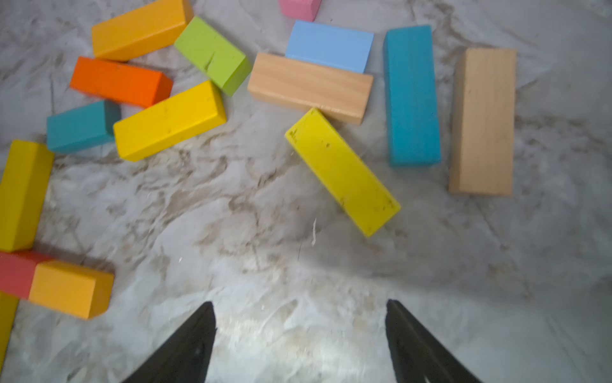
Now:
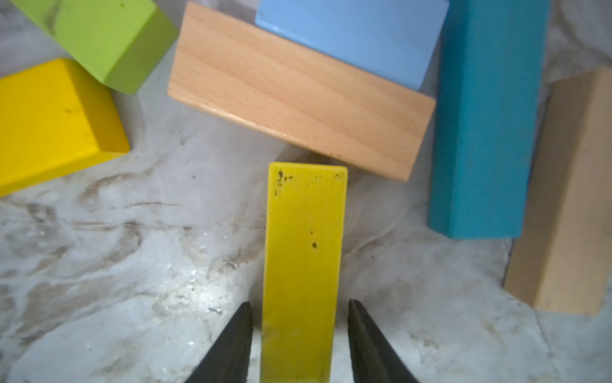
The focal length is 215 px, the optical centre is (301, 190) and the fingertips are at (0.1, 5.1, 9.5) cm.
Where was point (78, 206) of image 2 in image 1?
[200, 149]
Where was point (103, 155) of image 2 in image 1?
[218, 118]
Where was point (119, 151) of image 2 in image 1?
[223, 119]
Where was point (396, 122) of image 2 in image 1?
[353, 88]
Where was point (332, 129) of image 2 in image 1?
[321, 95]
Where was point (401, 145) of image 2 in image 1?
[356, 98]
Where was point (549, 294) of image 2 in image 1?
[468, 180]
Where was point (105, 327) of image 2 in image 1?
[203, 215]
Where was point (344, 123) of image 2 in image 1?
[327, 92]
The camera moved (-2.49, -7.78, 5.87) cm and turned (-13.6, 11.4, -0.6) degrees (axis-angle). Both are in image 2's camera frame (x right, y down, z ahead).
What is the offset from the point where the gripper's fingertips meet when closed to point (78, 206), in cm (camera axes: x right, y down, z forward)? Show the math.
Same point in image 1: (200, 149)
Lens distortion: small
Without the rotation = (200, 149) rotated by (13.6, -11.4, 0.6) degrees = (130, 81)
Parallax in y = 81 - 206 = -125 px
Pixels from centre = 81 - 190 = -109 px
Depth = (focal length * move down - pixels from centre * move ahead) / parallax = (215 * (-7.78) - (-109) * 5.87) / (-125) = (-1672.7 - (-639.83)) / (-125) = -1032.87 / (-125) = 8.3 cm
Right of the camera = (x - centre x) * depth / focal length = (78 - 301) * 8.3 / 215 = -8.6 cm
Down from the camera = (y - centre y) * depth / focal length = (206 - 190) * 8.3 / 215 = 0.6 cm
From the fingertips = (right, down, depth) - fingertips = (-8.6, 0.6, 8.3) - (0.1, 5.1, 9.5) = (-8.7, -4.5, -1.2) cm
Between the fingers? no
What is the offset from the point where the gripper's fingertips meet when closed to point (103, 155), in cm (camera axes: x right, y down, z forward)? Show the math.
Same point in image 1: (218, 118)
Lens distortion: small, but non-square pixels can throw off triangulation
Estimated depth ~ 7.7 cm
Right of the camera = (x - centre x) * depth / focal length = (103 - 301) * 7.7 / 215 = -7.1 cm
Down from the camera = (y - centre y) * depth / focal length = (155 - 190) * 7.7 / 215 = -1.3 cm
From the fingertips = (right, down, depth) - fingertips = (-7.1, -1.3, 7.7) - (0.1, 5.1, 9.5) = (-7.2, -6.4, -1.8) cm
Between the fingers? no
